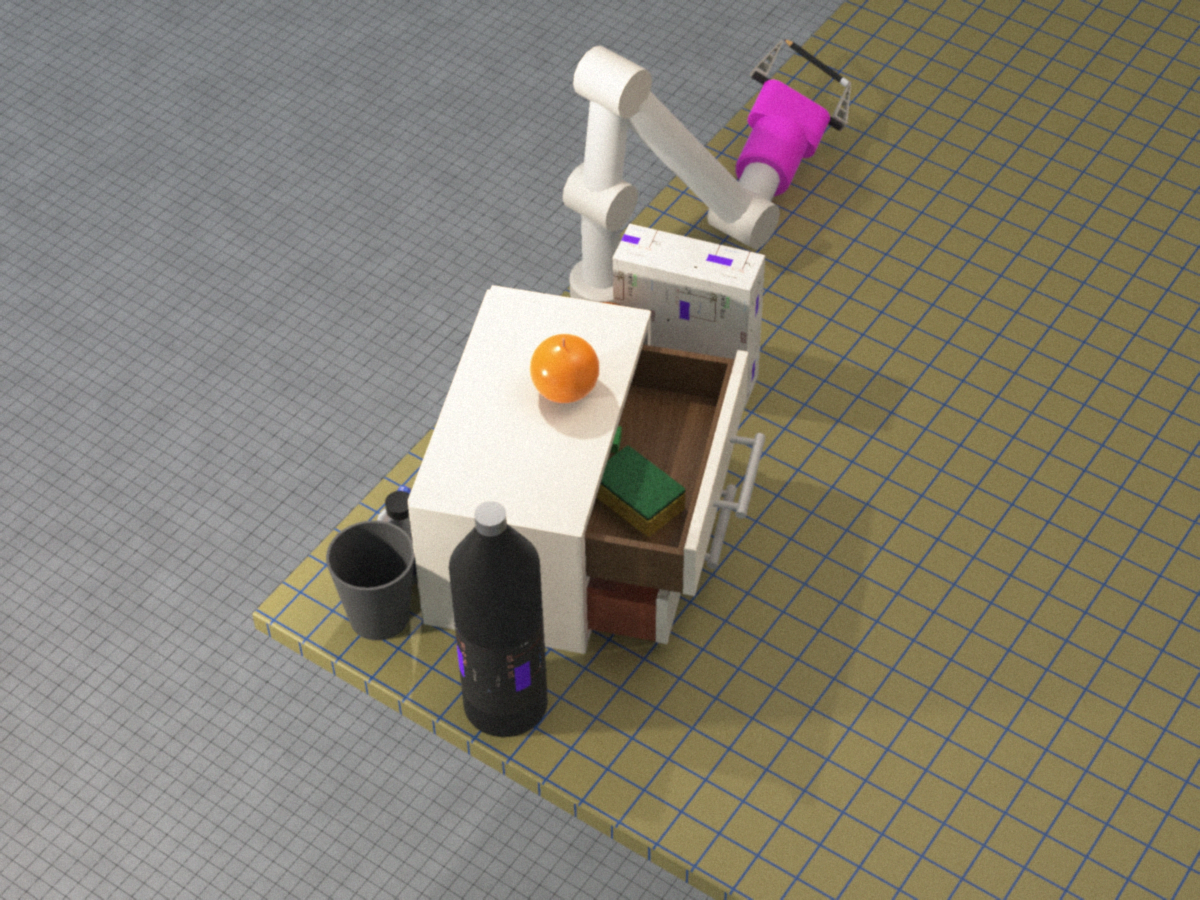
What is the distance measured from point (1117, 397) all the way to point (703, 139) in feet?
5.410

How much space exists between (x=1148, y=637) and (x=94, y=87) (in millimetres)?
2568

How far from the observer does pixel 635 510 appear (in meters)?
2.290

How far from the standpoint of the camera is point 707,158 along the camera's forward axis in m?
2.566

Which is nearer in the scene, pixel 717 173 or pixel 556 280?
pixel 717 173

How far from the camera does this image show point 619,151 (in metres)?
2.501

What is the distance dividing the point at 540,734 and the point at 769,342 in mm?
610

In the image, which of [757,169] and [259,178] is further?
[259,178]

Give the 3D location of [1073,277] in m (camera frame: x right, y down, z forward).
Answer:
(0.576, -0.210, 2.698)

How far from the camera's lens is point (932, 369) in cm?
260.2

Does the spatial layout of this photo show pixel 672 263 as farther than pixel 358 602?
Yes

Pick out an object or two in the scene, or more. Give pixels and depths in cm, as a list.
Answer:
- pencil (817, 63): 282.8 cm
- cup (372, 567): 236.9 cm

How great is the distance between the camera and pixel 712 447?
7.506ft

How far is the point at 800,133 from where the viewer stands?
2719mm

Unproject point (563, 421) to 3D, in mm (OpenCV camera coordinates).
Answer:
(-38, -29, 2293)

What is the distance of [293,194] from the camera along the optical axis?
13.129 ft

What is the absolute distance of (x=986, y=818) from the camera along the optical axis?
220.6 cm

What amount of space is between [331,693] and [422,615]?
3.153 feet
